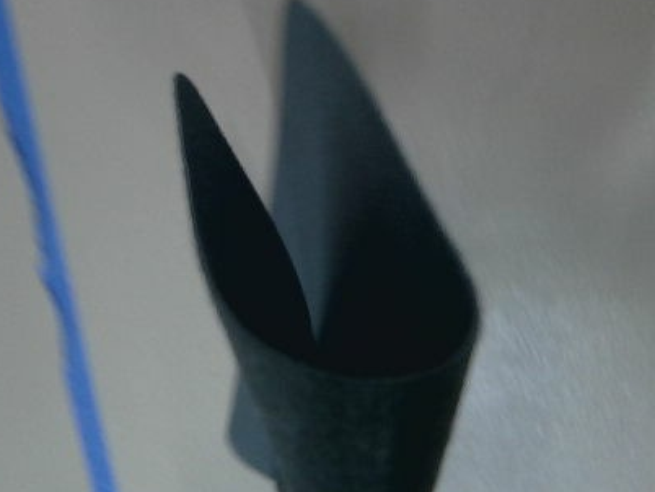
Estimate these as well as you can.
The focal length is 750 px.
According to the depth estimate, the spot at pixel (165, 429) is 25.5 cm from the camera.
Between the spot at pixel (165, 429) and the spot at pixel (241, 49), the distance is 13.6 cm.
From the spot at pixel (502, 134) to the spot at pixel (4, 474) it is 22.1 cm.
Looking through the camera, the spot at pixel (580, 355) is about 21.5 cm away.
